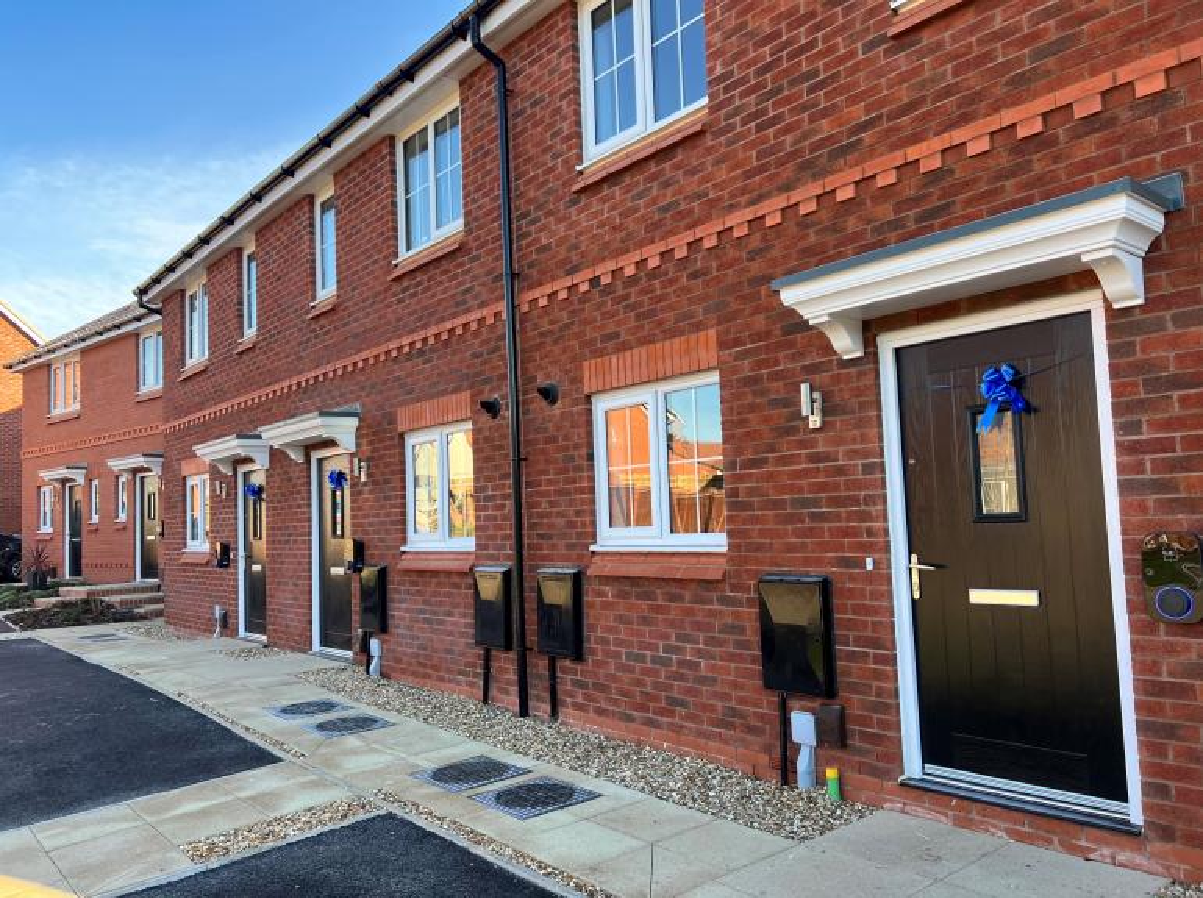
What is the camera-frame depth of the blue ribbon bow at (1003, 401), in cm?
415.6
